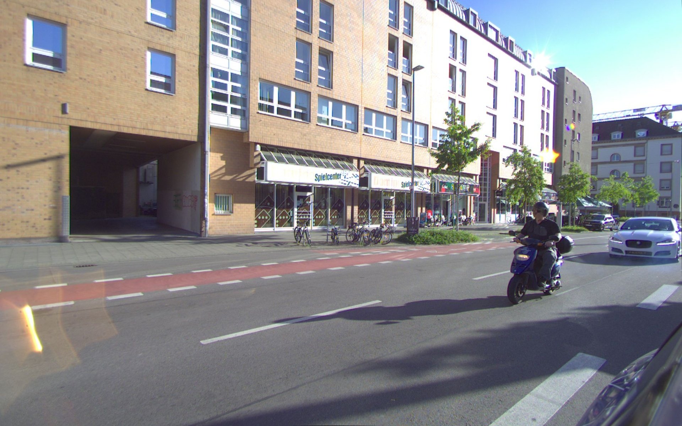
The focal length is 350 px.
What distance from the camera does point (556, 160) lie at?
4625 centimetres

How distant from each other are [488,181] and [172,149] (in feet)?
97.9

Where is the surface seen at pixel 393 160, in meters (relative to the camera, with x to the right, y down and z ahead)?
(4.09, -3.38, 25.40)

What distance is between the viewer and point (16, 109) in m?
12.4

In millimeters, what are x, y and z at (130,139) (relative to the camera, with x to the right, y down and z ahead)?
(-9895, -3232, 16981)

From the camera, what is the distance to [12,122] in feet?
40.6

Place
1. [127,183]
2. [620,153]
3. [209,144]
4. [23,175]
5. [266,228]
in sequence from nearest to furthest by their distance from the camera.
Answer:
[23,175] → [209,144] → [266,228] → [127,183] → [620,153]

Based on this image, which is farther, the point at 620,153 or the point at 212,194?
the point at 620,153

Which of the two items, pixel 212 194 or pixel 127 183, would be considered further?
pixel 127 183

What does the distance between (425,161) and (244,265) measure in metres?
21.1

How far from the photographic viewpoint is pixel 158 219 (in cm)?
2257

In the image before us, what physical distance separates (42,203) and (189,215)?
6.02 m

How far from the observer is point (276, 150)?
2016 cm

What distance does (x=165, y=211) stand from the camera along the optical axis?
21.4 m

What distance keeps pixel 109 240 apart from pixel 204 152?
5374mm

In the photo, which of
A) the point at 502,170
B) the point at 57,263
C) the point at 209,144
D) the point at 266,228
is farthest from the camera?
the point at 502,170

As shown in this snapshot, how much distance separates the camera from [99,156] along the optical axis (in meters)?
24.1

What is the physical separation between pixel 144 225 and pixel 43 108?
8229 mm

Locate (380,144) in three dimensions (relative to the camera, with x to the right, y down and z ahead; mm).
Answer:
(3104, -4295, 24519)

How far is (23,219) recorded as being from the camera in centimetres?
1261

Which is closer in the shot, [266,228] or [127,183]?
[266,228]

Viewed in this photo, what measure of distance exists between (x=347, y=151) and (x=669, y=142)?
245 feet

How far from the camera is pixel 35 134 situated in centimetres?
1277
